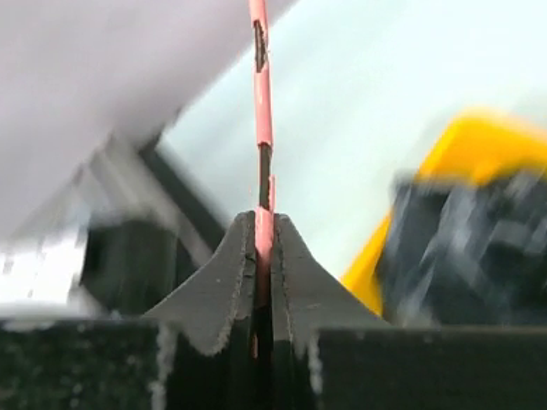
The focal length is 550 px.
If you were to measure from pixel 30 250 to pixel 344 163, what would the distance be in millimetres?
305

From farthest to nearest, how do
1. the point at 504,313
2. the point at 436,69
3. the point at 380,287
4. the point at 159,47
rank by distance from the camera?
1. the point at 159,47
2. the point at 436,69
3. the point at 380,287
4. the point at 504,313

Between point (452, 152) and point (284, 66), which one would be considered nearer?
point (452, 152)

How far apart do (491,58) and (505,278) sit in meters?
0.250

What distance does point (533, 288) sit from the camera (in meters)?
0.387

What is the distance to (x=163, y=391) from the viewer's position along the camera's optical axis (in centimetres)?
3.6

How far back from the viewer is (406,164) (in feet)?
1.730

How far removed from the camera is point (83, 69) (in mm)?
678

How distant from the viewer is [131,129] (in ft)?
2.523

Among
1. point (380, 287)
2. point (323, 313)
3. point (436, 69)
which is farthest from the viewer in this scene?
point (436, 69)

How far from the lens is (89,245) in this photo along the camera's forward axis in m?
0.457

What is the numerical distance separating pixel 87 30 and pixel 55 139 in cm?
15.4

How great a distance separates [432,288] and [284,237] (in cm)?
30.3

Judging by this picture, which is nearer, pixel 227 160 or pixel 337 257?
pixel 337 257

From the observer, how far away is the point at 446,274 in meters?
0.401

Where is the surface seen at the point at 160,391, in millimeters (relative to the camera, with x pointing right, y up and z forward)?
(-7, -12, 35)

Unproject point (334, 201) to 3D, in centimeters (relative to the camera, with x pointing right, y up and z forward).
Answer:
(6.0, 0.4, 54.7)

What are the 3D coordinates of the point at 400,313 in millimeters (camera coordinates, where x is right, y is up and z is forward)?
(94, -80, 415)

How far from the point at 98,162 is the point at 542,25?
1.842ft

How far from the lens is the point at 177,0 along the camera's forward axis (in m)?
0.693

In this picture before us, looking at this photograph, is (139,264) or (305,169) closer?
(139,264)

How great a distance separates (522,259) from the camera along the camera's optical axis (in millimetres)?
387

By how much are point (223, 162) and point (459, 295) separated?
0.333 m
